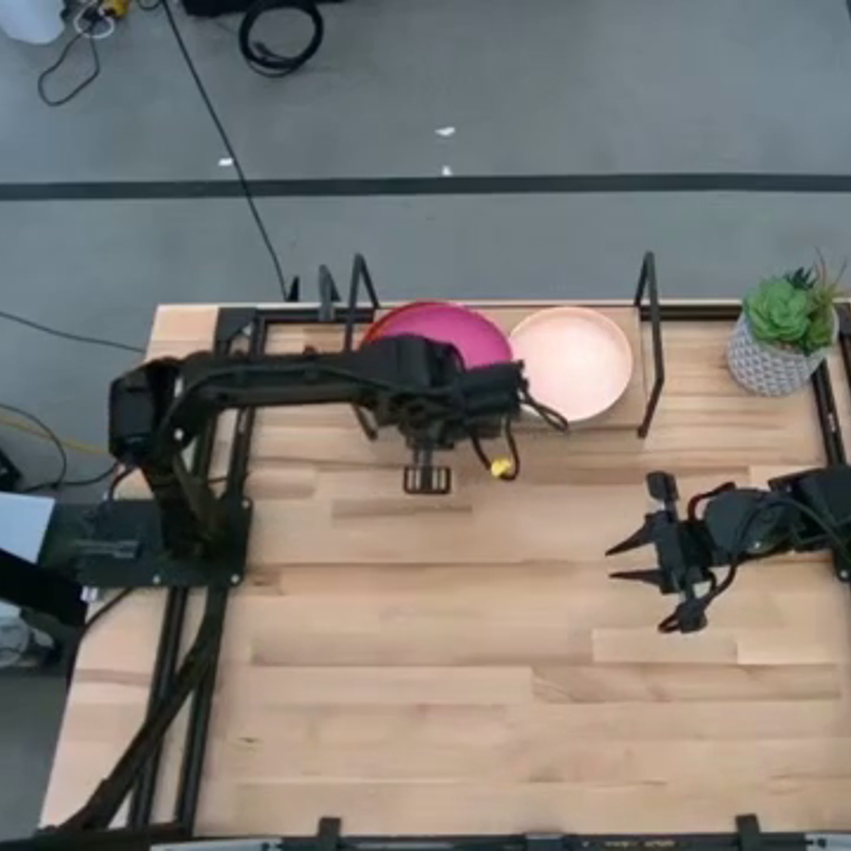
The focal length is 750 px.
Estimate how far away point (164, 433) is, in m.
0.669
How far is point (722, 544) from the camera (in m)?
0.814
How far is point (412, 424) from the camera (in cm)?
77.4
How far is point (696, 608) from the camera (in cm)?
82.2
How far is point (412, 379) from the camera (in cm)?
70.6
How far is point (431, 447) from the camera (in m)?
0.887
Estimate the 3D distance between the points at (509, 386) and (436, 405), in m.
0.089
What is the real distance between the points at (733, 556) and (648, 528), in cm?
9.8
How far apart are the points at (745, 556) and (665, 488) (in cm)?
11.4
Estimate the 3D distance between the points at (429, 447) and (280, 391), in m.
0.241
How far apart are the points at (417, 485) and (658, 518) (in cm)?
28.0
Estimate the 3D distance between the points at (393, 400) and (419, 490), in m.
0.196
